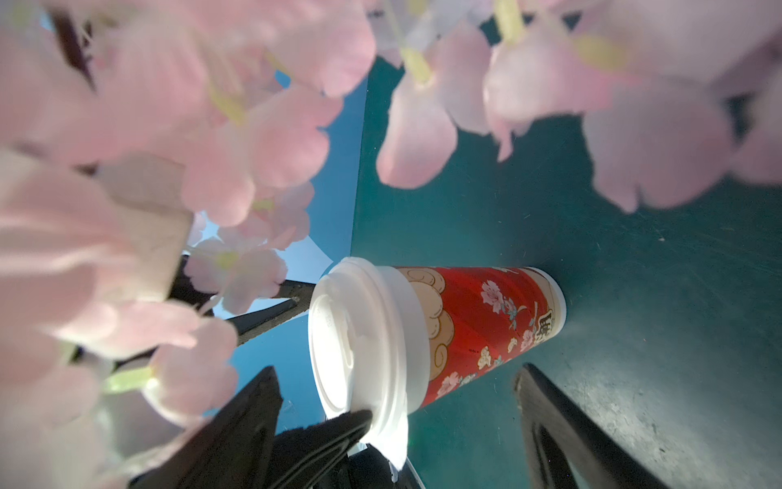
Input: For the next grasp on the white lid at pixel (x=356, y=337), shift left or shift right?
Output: Left
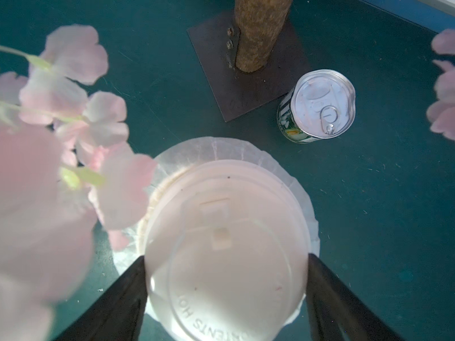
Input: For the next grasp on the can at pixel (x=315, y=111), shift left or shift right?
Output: Right
